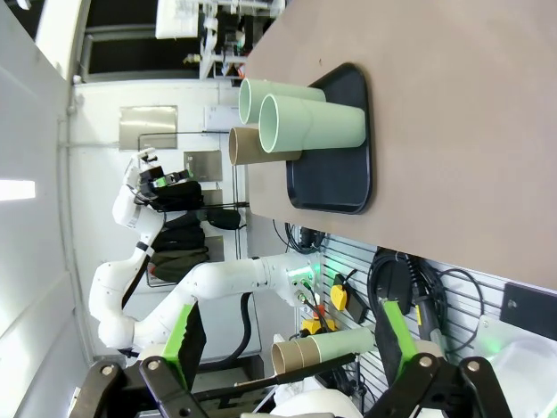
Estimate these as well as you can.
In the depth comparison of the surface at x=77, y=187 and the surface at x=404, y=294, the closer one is the surface at x=404, y=294.
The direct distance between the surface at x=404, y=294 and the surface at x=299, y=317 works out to 0.53 m.
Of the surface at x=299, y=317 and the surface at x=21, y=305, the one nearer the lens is the surface at x=299, y=317.
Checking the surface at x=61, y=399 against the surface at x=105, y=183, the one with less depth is the surface at x=61, y=399.
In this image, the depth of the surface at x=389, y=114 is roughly 0.44 m.
